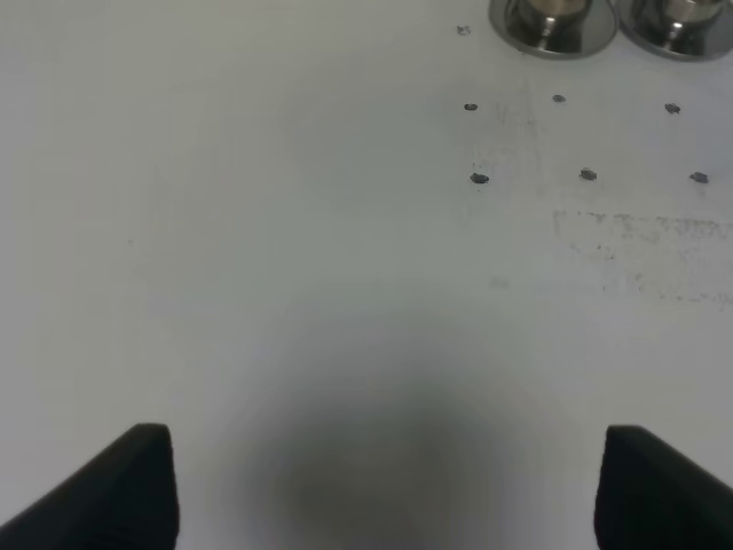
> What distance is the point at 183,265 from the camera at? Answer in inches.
15.3
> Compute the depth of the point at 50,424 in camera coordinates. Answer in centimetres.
33.3
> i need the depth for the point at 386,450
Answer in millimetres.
328
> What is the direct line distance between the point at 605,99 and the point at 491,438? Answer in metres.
0.264
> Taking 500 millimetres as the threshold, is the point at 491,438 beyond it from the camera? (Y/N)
N.
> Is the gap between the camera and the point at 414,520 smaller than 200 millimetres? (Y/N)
N.
